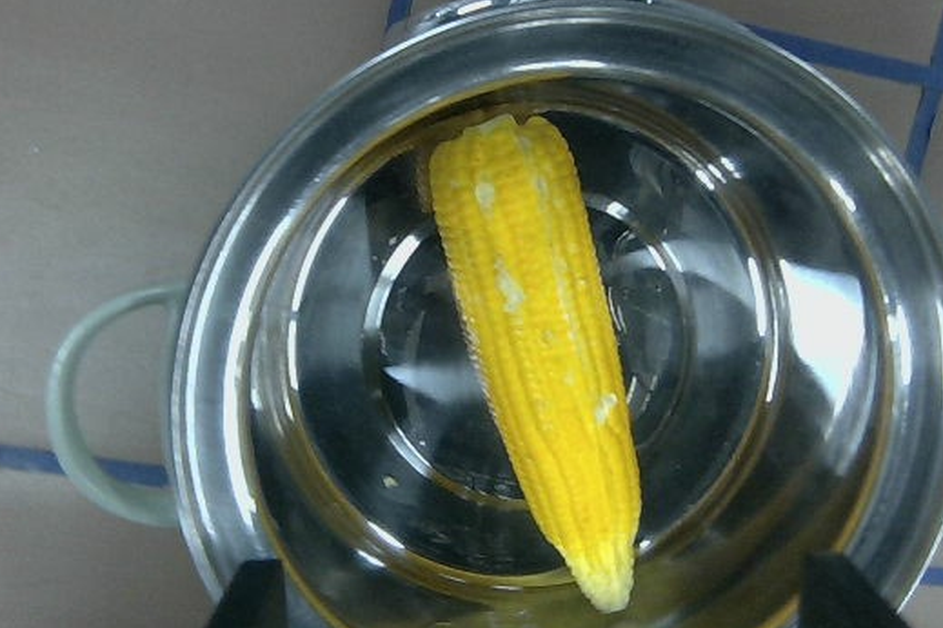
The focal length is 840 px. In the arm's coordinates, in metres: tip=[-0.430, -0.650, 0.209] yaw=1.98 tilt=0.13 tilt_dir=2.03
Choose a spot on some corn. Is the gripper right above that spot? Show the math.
Corn: at (504, 180)
Spot straight below the gripper: (447, 370)
Offset right in the picture ≈ 0.015 m
Offset up in the picture ≈ 0.075 m
Picture right, in the arm's axes = (cos(yaw), sin(yaw)) = (cos(1.98), sin(1.98)) = (-0.398, 0.917)
Picture up, in the arm's axes = (-sin(yaw), cos(yaw)) = (-0.917, -0.398)
Move = offset right × picture right + offset up × picture up = 0.015 × (-0.398, 0.917) + 0.075 × (-0.917, -0.398) = (-0.075, -0.016) m
New position = tip + move = (-0.430, -0.650) + (-0.075, -0.016) = (-0.505, -0.666) m
Distance to move = √((-0.075)² + (-0.016)²) = 0.077 m
Lined up (within 0.02 m)? 0.077 ≥ 0.02, so no
